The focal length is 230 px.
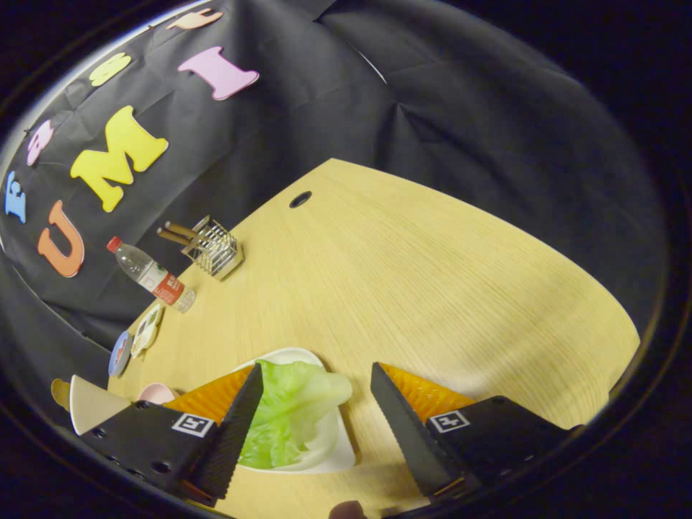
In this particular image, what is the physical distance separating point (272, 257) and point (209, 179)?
0.49 meters

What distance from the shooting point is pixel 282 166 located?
69.5 centimetres

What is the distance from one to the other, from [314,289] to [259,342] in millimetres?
100

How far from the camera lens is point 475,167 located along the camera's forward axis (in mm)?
608

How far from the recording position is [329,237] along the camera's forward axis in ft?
1.10

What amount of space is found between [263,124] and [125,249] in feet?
1.93

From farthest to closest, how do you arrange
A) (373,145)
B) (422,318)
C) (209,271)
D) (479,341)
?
(373,145) > (209,271) > (422,318) > (479,341)

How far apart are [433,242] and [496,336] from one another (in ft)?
0.43

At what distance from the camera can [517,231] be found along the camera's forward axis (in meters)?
0.19

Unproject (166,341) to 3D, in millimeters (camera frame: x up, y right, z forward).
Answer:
(-200, -375, 350)

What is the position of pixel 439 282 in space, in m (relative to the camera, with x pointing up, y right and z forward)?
(-0.024, 0.085, 0.197)

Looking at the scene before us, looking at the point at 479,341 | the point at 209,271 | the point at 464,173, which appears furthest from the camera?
the point at 464,173

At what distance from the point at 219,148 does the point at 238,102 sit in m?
0.20

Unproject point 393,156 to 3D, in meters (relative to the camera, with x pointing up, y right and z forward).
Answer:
(0.452, 0.190, 0.795)

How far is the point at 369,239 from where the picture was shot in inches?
11.38

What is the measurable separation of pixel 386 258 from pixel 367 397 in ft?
0.53

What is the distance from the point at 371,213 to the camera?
13.04 inches

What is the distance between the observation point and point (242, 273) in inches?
15.26

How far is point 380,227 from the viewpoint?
29.7cm

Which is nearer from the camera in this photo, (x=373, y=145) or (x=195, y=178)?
(x=195, y=178)

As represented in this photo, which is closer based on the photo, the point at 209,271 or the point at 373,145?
the point at 209,271

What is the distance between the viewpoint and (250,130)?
584 millimetres

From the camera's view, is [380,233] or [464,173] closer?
[380,233]
